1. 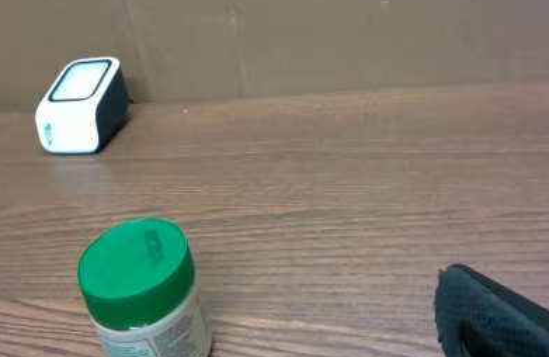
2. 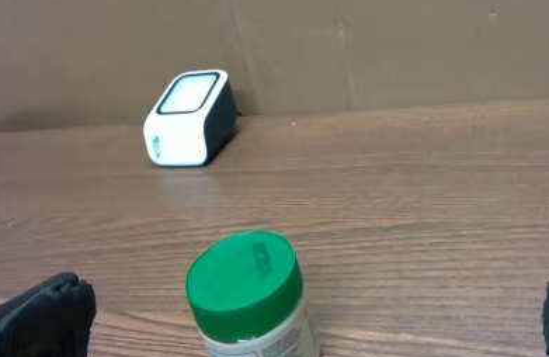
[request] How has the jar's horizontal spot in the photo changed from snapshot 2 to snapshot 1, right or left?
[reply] left
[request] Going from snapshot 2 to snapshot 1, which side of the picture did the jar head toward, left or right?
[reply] left
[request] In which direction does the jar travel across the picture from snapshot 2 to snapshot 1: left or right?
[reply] left
